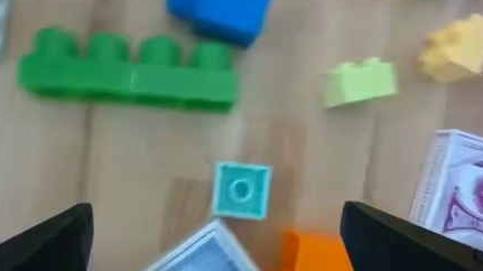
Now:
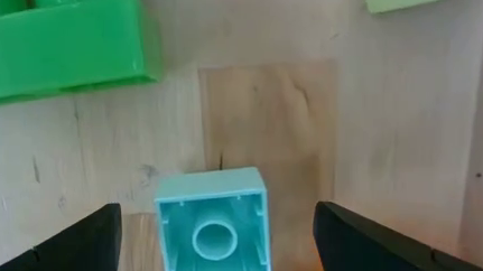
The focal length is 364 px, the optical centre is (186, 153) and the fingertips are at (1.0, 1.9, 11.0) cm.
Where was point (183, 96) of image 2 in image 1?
[237, 124]
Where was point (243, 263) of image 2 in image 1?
[251, 208]
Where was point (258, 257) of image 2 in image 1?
[259, 205]
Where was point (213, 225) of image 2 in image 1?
[240, 184]
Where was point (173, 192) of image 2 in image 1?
[226, 163]
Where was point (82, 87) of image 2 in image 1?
[196, 107]
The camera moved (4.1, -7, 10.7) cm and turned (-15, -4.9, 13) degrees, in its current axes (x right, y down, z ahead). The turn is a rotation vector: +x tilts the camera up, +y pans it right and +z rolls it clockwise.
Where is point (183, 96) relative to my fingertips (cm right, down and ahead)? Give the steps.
In image 1: (237, 124)
Lens distortion: small
Corrected for the turn = (237, 124) rotated by (15, 4.9, -13) degrees = (253, 8)
Parallax in y = 8 − 96 = -88 px
Pixels from centre = 8 − 153 = -145 px
Depth = (focal length × move down − pixels from centre × move ahead) / parallax = (364 × (-7) − (-145) × 10.7) / (-88) = (-2548 − (-1551.5)) / (-88) = -996.5 / (-88) = 11.3 cm
Right of the camera = (x − centre x) × depth / focal length = (183 − 186) × 11.3 / 364 = -0.1 cm
Down from the camera = (y − centre y) × depth / focal length = (96 − 153) × 11.3 / 364 = -1.8 cm
From the fingertips = (right, down, depth) − fingertips = (-0.1, -1.8, 11.3) − (1.0, 1.9, 11.0) = (-1.1, -3.7, 0.3) cm
Between the fingers? no
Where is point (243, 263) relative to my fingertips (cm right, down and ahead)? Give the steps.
In image 1: (251, 208)
Lens distortion: small
Corrected for the turn = (251, 208) rotated by (15, 4.9, -13) degrees = (284, 93)
Parallax in y = 93 − 263 = -170 px
Pixels from centre = 93 − 153 = -60 px
Depth = (focal length × move down − pixels from centre × move ahead) / parallax = (364 × (-7) − (-60) × 10.7) / (-170) = (-2548 − (-642)) / (-170) = -1906 / (-170) = 11.2 cm
Right of the camera = (x − centre x) × depth / focal length = (243 − 186) × 11.2 / 364 = 1.8 cm
Down from the camera = (y − centre y) × depth / focal length = (263 − 153) × 11.2 / 364 = 3.4 cm
From the fingertips = (right, down, depth) − fingertips = (1.8, 3.4, 11.2) − (1.0, 1.9, 11.0) = (0.8, 1.5, 0.2) cm
Between the fingers? maybe
